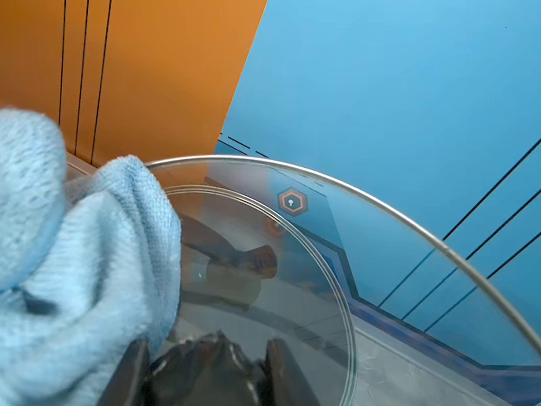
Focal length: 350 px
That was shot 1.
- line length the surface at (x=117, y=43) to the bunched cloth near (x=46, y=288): 45.5 centimeters
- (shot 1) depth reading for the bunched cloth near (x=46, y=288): 8.5 centimeters
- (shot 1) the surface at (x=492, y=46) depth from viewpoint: 37.5 centimeters
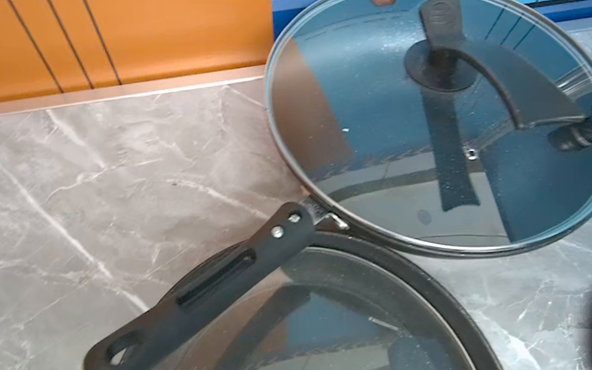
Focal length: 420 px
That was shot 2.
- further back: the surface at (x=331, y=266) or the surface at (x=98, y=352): the surface at (x=331, y=266)
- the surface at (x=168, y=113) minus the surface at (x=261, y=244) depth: 19.0 centimeters
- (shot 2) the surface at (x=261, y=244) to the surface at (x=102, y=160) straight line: 24.8 centimeters
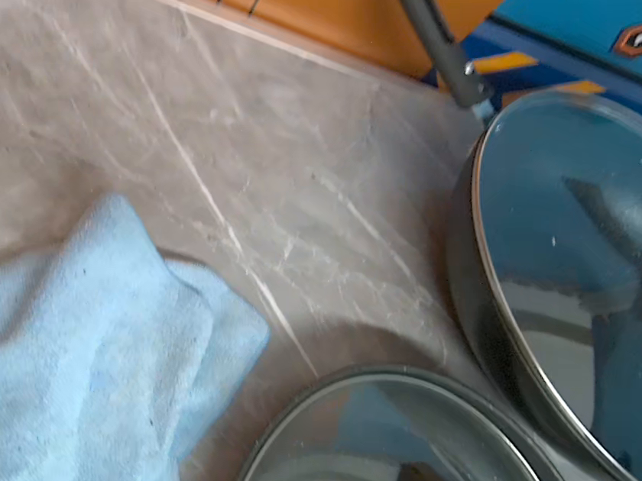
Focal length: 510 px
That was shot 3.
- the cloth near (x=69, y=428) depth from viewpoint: 27.7 centimeters
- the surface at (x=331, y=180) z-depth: 47.6 centimeters
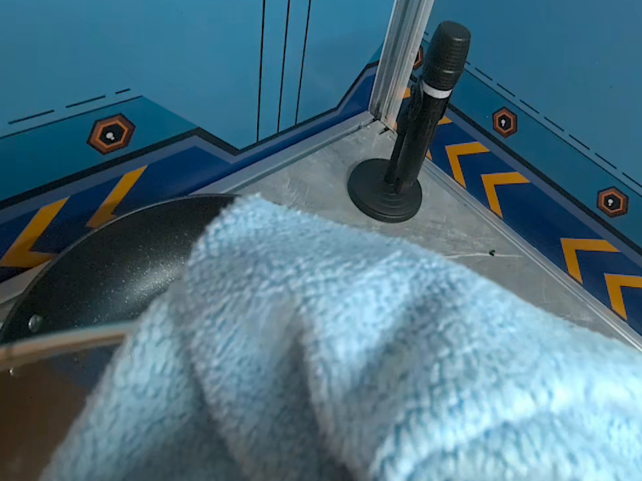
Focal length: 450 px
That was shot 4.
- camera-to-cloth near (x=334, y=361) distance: 8.5 centimeters
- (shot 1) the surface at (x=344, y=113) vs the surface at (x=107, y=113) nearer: the surface at (x=344, y=113)
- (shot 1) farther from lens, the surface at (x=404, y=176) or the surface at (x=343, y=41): the surface at (x=404, y=176)
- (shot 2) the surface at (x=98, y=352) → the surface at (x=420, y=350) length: 23.1 centimeters
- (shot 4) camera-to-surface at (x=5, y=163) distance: 46.2 centimeters
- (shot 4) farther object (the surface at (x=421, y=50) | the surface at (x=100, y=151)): the surface at (x=421, y=50)
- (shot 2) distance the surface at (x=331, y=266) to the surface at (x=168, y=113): 26.0 centimeters
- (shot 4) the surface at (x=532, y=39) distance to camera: 56.7 centimeters
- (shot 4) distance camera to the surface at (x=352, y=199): 65.9 centimeters
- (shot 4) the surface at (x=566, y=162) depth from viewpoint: 61.1 centimeters
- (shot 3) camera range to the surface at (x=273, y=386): 38.1 centimeters
